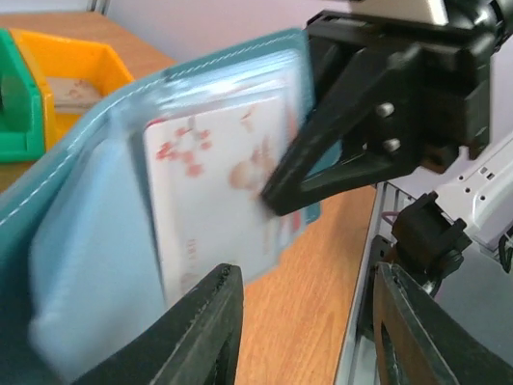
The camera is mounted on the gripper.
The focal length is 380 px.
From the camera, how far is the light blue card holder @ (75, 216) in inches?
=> about 3.7 inches
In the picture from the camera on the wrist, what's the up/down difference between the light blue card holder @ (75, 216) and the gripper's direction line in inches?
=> up by 0.6 inches
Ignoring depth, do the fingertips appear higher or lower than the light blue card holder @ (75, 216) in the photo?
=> lower
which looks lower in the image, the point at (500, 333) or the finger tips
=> the point at (500, 333)
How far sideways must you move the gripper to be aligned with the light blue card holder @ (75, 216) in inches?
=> left by 2.3 inches
